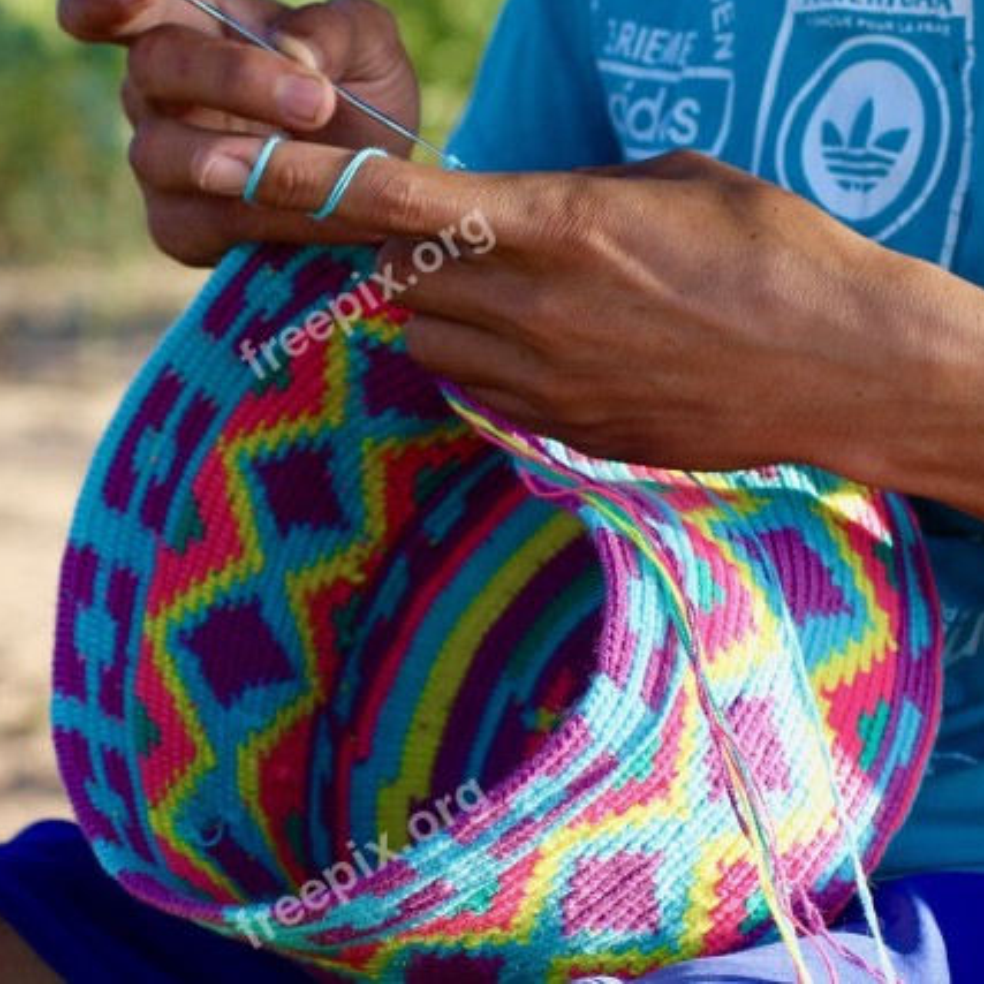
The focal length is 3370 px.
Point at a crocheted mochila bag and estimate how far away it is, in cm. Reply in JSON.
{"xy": [468, 664], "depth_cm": 81.6}
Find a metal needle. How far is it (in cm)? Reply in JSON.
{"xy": [273, 49], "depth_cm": 80.8}
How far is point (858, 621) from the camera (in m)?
0.730
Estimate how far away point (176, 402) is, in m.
0.800
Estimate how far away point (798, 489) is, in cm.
73.8
